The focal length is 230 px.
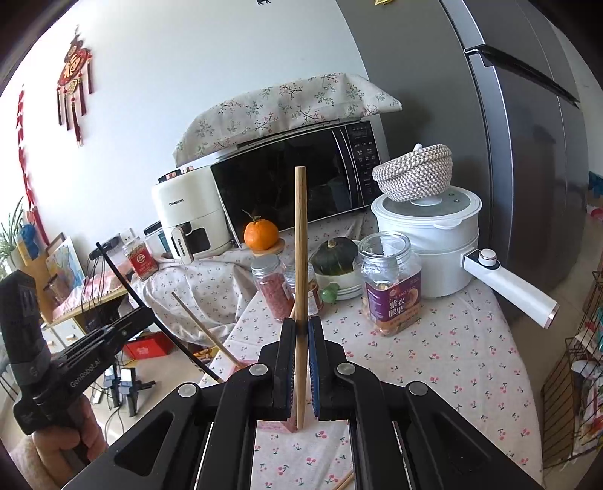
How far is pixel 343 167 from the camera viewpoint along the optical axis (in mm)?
571

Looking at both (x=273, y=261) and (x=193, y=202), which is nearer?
(x=273, y=261)

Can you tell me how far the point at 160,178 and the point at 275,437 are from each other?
0.800 meters

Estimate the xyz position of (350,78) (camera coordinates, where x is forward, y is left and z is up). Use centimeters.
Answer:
(44.2, -12.1, 47.4)

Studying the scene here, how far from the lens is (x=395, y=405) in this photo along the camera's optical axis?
6.4 centimetres

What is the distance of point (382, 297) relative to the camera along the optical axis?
13.34 inches

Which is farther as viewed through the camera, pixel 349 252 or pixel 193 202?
pixel 193 202

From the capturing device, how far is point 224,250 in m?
0.717

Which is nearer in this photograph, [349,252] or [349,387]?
[349,387]

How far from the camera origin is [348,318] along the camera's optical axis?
1.498ft

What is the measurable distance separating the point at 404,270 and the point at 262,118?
1.527 ft

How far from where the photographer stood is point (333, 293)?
0.438 meters

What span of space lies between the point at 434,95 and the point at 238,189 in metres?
0.592

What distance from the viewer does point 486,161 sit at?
1.189 ft

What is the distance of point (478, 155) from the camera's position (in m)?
0.379

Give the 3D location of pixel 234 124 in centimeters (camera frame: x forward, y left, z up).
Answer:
(47.2, 16.7, 34.1)

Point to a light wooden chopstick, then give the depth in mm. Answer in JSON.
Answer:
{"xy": [300, 264], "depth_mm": 115}

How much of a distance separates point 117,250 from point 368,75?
54.33 inches
